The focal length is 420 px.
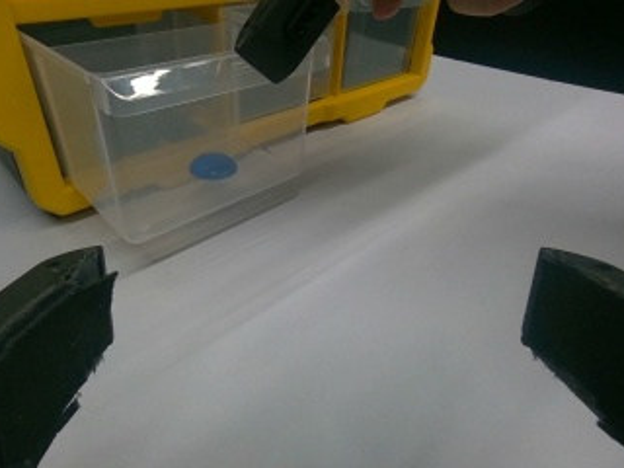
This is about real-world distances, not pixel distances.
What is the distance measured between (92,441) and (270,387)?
66mm

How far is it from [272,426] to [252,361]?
3.0 cm

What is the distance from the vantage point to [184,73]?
0.157 metres

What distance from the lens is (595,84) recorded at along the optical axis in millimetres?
531

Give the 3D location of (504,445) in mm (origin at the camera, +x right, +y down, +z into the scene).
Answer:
(68, 76, 157)

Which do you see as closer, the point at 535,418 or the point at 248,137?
the point at 535,418

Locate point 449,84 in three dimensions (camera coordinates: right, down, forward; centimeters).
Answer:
(15.9, -17.5, 50.7)

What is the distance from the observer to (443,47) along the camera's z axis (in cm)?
63.5

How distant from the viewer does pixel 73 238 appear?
0.231 meters

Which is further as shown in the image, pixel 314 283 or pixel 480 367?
pixel 314 283

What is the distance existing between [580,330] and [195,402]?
129mm

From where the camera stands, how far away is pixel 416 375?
17.8 cm

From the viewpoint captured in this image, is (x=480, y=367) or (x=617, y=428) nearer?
(x=617, y=428)

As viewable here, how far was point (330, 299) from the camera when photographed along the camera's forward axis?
20.9 centimetres

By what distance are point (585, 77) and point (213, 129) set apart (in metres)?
0.525

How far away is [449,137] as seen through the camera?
383 mm

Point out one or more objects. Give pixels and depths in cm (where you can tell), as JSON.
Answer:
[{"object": "blue ball", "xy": [213, 168], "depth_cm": 20.8}, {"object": "pulled-out clear drawer", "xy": [188, 137]}]

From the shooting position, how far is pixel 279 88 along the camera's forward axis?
8.28 inches
